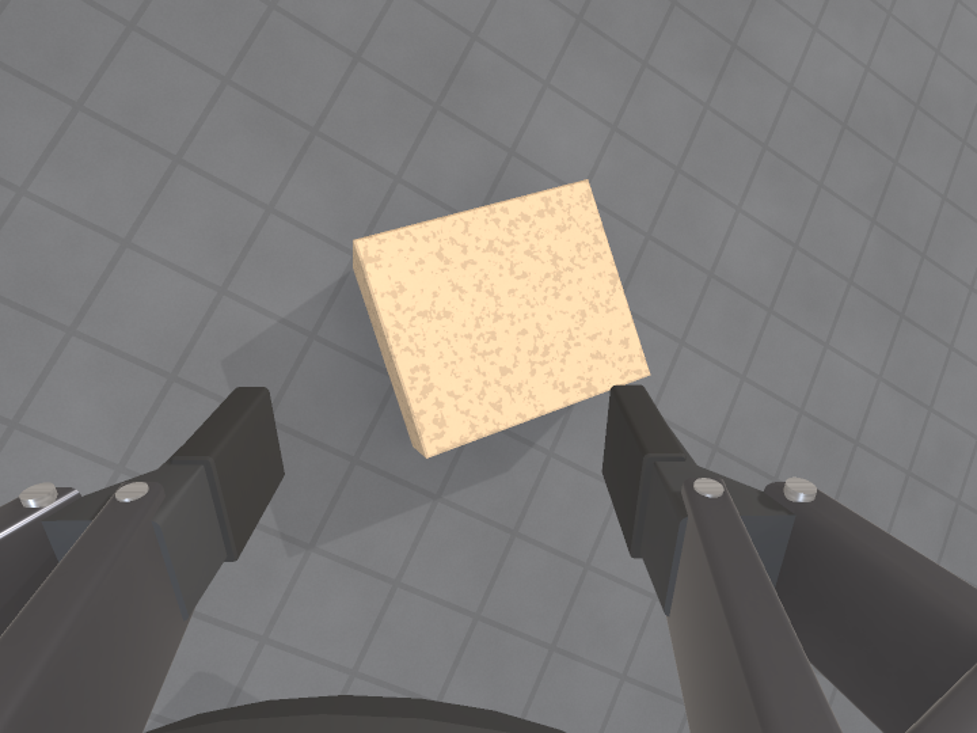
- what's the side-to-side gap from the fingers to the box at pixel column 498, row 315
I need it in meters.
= right 0.015
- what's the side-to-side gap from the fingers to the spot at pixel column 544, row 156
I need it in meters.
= right 0.036
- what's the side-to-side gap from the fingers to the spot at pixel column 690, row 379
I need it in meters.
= right 0.102
